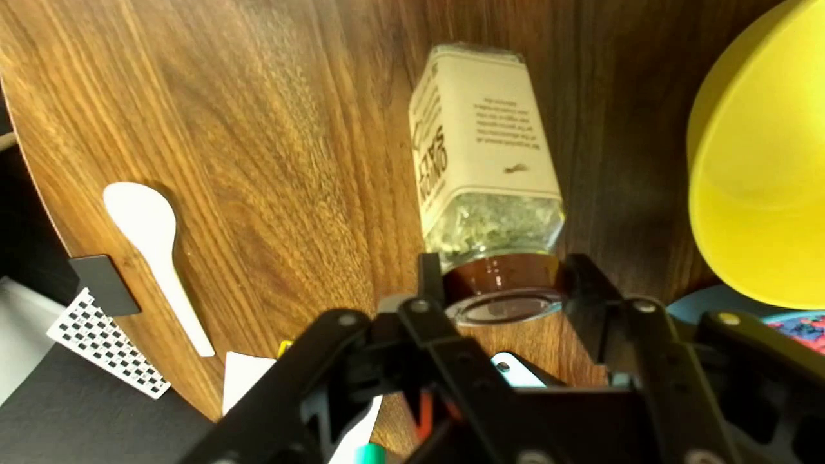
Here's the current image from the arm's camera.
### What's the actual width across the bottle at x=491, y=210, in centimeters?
5 centimeters

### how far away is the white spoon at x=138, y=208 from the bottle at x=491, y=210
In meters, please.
0.23 meters

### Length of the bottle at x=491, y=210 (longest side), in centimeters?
11 centimeters

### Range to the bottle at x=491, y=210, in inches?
6 inches

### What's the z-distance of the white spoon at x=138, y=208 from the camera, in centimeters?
28 centimeters

